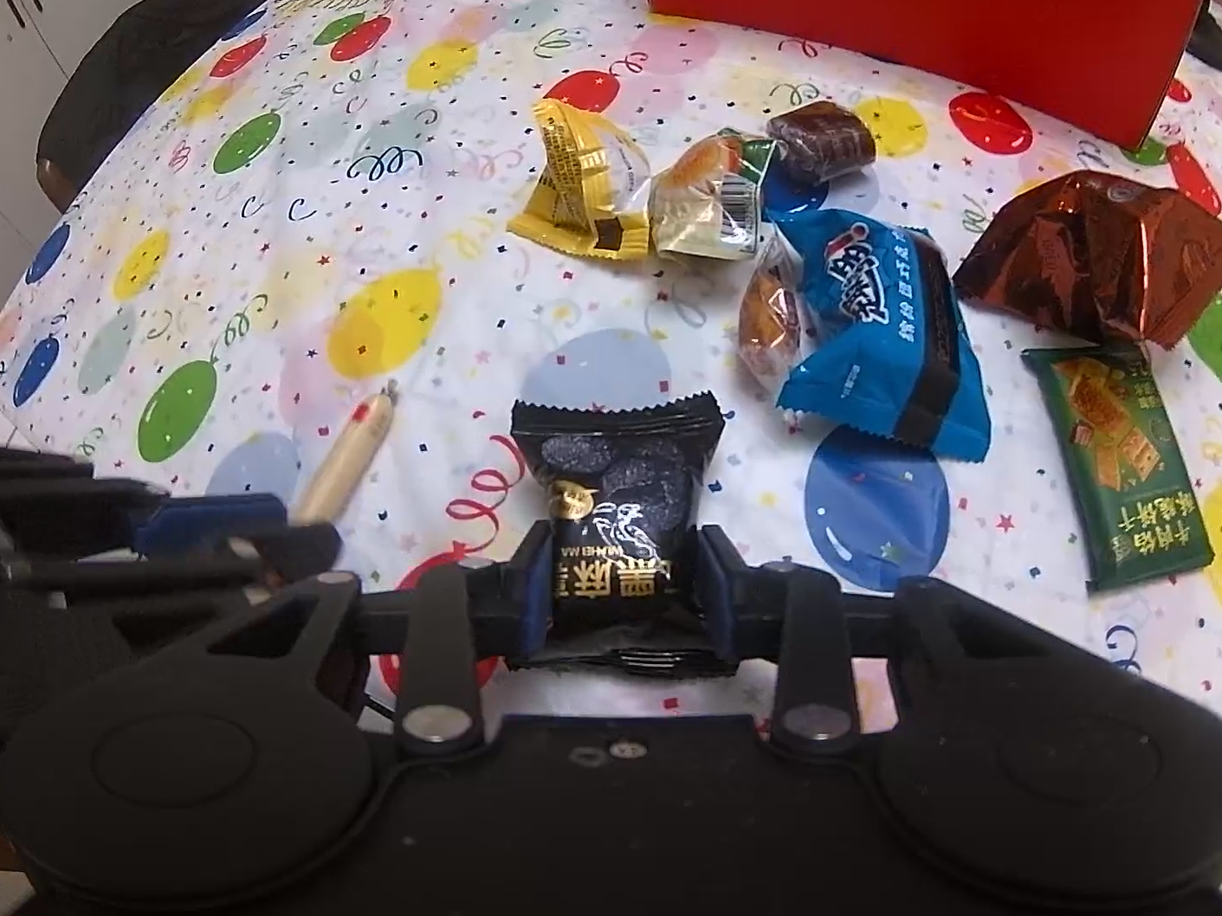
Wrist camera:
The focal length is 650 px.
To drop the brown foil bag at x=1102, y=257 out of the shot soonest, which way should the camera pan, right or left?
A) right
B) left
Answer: B
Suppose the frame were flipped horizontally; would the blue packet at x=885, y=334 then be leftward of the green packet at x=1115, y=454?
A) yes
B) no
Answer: B
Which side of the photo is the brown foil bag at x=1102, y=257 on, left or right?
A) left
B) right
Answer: B
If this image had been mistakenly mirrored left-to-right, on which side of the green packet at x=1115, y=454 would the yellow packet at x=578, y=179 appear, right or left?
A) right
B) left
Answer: A
